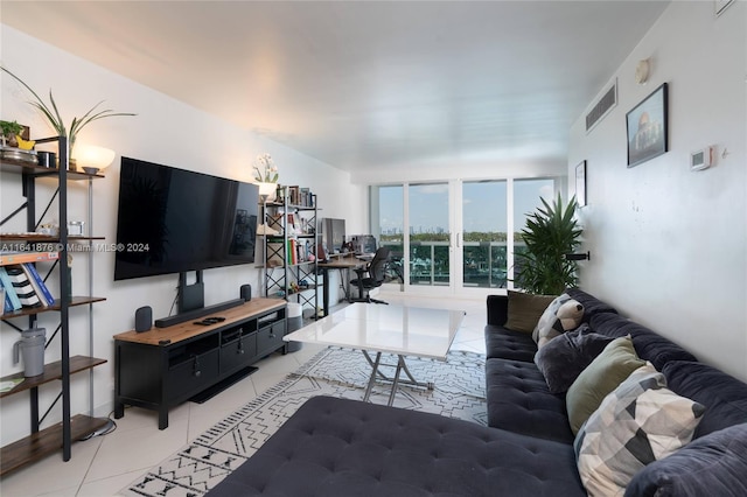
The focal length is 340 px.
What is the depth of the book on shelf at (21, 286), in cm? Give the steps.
Opposite edges: (13, 266), (32, 307)
Real span ≈ 24.3 cm
Span in the image = √((32 - 13)² + (307 - 266)²) = 45 px
Depth = focal length · real span / span in the image = 340 · 24.3 / 45 = 183.6 cm
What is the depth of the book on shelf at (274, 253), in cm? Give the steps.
Opposite edges: (274, 242), (274, 267)
Real span ≈ 29.7 cm
Span in the image = 267 - 242 = 25 px
Depth = focal length · real span / span in the image = 340 · 29.7 / 25 = 403.9 cm
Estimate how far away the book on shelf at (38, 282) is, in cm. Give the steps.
Opposite edges: (26, 263), (51, 306)
Real span ≈ 27.3 cm
Span in the image = √((51 - 26)² + (306 - 263)²) = 50 px
Depth = focal length · real span / span in the image = 340 · 27.3 / 50 = 185.6 cm
